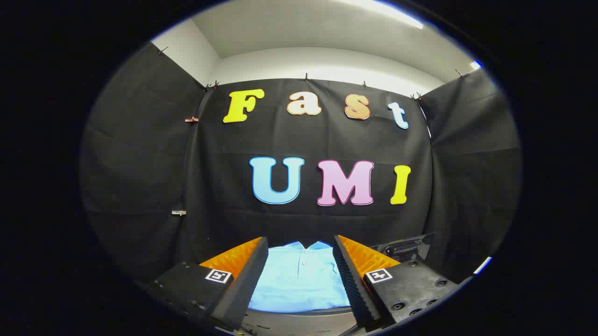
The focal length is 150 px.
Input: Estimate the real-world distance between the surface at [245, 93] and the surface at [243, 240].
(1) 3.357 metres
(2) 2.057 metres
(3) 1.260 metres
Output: (3) 1.260 metres
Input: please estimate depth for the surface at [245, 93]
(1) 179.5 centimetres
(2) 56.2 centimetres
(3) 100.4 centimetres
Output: (3) 100.4 centimetres
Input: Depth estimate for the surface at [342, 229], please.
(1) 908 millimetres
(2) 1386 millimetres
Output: (1) 908 millimetres
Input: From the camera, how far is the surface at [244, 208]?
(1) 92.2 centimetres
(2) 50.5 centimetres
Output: (1) 92.2 centimetres
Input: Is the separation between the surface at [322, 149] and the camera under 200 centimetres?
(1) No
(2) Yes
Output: (2) Yes
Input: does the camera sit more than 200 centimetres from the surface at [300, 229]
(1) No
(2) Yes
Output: (1) No
